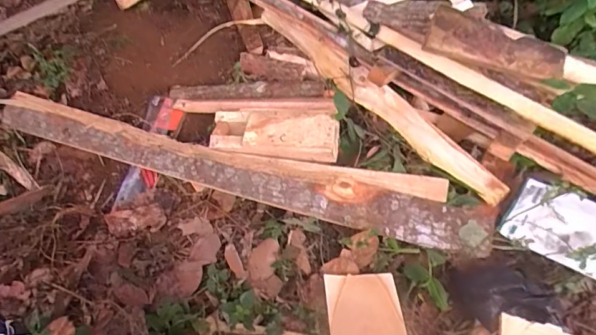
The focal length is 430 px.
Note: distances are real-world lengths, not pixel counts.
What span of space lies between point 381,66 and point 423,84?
0.089 metres

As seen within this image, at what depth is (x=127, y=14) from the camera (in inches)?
43.32

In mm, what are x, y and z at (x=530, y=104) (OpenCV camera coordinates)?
(383, -104, 747)

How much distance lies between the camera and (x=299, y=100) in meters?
0.936

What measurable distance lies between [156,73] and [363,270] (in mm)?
681

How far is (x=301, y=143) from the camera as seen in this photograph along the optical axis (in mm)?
847

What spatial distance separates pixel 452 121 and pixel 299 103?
0.316 m

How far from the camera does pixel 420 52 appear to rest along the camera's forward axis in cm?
82.4

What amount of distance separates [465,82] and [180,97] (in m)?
0.599

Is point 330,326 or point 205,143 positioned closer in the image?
point 330,326

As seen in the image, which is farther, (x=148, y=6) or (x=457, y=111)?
(x=148, y=6)

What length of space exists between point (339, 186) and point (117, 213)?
0.443 meters

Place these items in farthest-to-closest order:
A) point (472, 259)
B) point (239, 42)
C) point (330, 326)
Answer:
point (239, 42)
point (472, 259)
point (330, 326)

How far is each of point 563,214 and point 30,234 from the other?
0.986 metres

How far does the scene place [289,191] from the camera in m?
0.830

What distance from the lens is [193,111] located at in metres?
0.967

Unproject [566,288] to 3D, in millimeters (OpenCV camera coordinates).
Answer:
(430, 195, 723)

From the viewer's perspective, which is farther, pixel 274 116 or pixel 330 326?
pixel 274 116

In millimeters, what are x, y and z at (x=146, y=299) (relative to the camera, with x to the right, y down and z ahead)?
(-263, 231, 717)

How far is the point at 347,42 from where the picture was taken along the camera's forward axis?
0.943 metres

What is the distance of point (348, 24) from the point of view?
94.1 centimetres

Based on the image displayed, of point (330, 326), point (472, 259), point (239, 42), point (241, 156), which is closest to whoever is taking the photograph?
point (330, 326)

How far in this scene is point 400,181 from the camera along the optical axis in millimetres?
841
